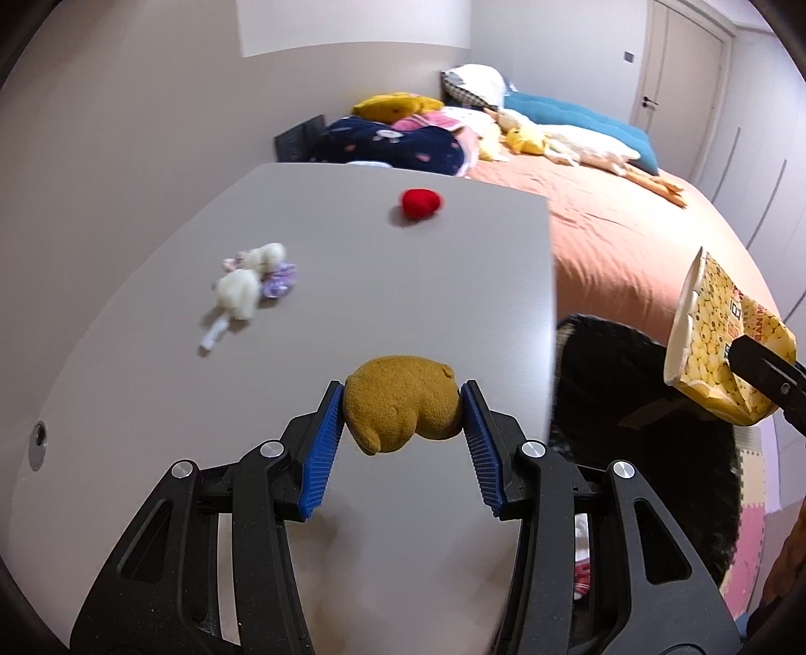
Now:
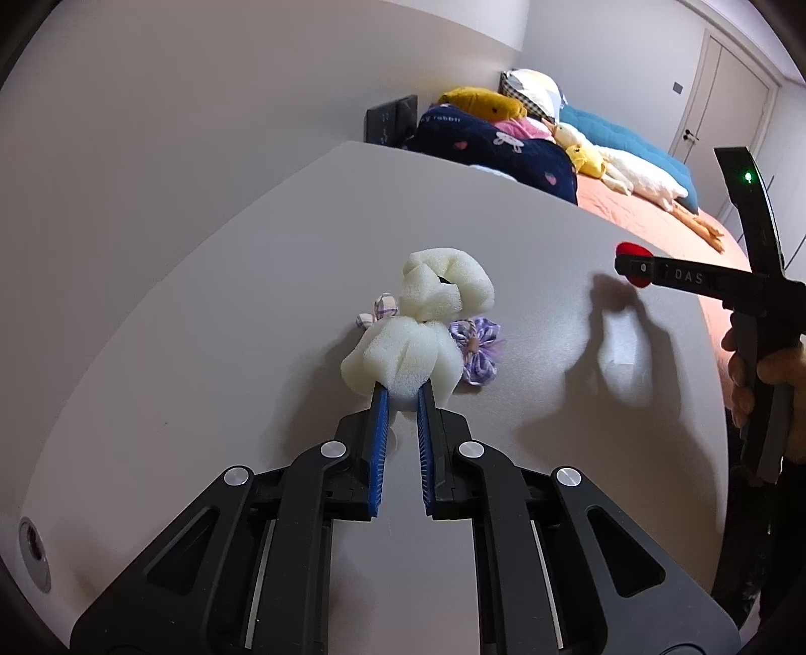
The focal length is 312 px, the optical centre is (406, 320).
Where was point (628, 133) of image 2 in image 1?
[578, 109]
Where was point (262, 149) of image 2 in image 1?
[192, 183]
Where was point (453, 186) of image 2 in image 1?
[318, 181]
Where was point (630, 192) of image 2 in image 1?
[577, 162]
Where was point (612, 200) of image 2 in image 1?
[554, 173]
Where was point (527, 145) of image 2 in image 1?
[407, 134]
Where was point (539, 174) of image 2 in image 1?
[411, 156]
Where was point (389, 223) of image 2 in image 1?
[262, 215]
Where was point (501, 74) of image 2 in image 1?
[441, 74]
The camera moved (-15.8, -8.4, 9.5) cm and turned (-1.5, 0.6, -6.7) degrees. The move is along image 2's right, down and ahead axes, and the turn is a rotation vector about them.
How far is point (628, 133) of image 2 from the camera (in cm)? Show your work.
Same point in image 1: (578, 109)
Lens distortion: too large to triangulate
Estimated depth ≈ 132.3 cm
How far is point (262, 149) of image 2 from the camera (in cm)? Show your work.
Same point in image 1: (192, 183)
Lens distortion: too large to triangulate
Estimated depth ≈ 25.0 cm
